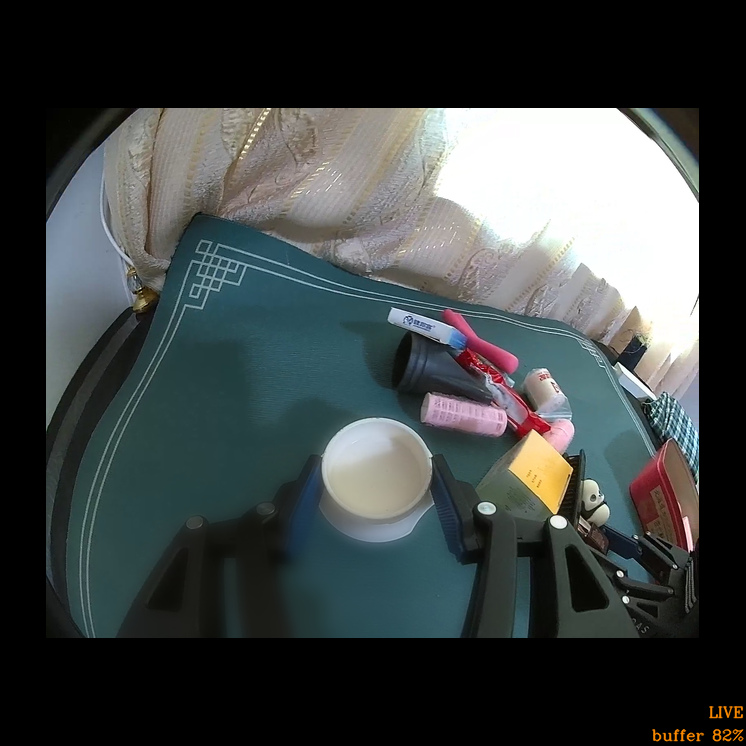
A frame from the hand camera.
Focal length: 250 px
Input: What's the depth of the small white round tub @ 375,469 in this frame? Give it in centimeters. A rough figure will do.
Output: about 11 cm
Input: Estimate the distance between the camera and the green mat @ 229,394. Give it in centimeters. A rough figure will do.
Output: about 19 cm
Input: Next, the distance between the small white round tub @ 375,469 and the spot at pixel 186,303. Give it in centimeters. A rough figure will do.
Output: about 29 cm
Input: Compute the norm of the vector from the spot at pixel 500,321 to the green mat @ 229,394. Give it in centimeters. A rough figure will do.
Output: about 38 cm
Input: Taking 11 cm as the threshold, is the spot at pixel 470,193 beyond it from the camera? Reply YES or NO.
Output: YES
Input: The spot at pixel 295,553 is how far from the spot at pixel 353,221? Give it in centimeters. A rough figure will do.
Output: about 31 cm
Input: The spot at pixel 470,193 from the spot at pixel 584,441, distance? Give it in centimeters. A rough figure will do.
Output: about 34 cm
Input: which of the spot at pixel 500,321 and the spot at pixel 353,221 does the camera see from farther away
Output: the spot at pixel 500,321
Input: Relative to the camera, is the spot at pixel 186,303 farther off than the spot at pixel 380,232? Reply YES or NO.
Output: NO
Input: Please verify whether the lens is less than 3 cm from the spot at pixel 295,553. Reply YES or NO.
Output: NO
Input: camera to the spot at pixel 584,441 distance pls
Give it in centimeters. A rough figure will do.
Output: about 22 cm
